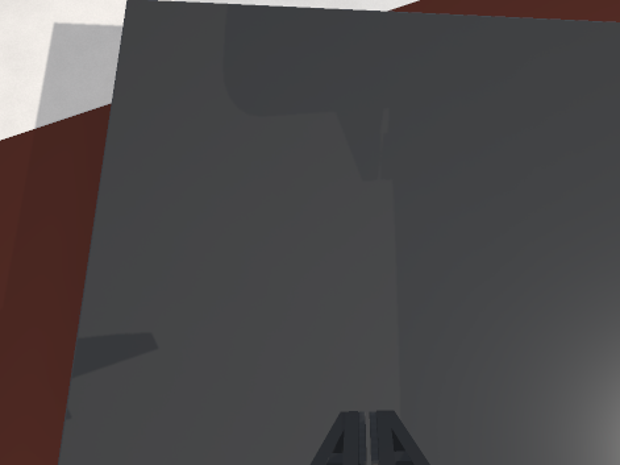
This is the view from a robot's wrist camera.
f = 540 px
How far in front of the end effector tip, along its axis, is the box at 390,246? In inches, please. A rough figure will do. 3 in.
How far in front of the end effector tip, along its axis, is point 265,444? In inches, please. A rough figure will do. 2 in.
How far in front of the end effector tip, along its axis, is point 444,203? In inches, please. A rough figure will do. 4 in.
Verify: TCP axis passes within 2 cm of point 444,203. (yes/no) No.
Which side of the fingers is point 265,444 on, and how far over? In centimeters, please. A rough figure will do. Left by 3 cm.
